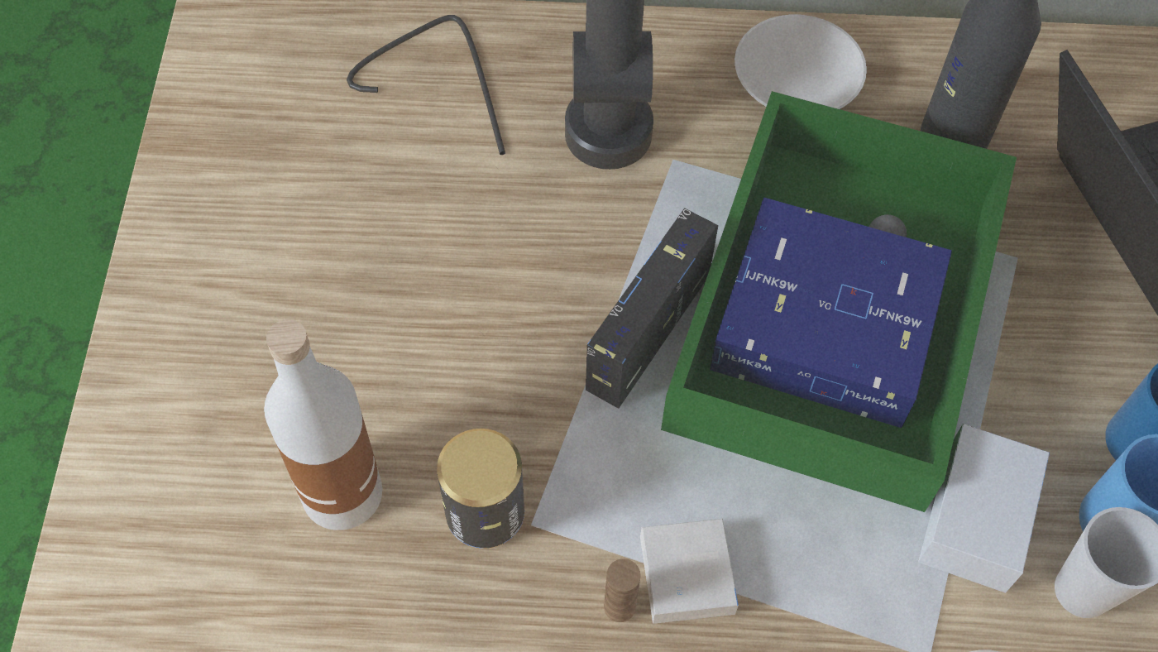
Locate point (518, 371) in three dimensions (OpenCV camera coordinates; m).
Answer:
(-0.060, 0.045, 1.345)

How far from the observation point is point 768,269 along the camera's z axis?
4.365ft

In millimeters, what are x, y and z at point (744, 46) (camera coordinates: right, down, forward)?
(186, -315, 1527)

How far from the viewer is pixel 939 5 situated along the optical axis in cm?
165.2

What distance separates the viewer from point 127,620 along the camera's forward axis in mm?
1214

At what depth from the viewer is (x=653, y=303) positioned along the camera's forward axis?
127.3 centimetres

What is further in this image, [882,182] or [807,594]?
[882,182]

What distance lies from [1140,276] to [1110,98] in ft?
0.82

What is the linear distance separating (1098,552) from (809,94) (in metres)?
0.59

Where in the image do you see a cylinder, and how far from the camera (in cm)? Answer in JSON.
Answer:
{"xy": [621, 590], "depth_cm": 114.5}

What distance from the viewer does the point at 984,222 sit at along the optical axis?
4.535 ft

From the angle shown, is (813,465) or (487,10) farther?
(487,10)

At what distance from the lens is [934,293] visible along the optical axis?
1.32 metres

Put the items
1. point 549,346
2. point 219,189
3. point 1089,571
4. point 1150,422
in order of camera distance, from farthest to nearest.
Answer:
point 219,189, point 549,346, point 1150,422, point 1089,571

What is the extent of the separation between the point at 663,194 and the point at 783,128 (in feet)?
0.48

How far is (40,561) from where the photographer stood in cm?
124.1

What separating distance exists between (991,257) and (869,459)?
0.845 feet

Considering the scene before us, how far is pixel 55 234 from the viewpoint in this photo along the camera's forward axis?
91.22 inches
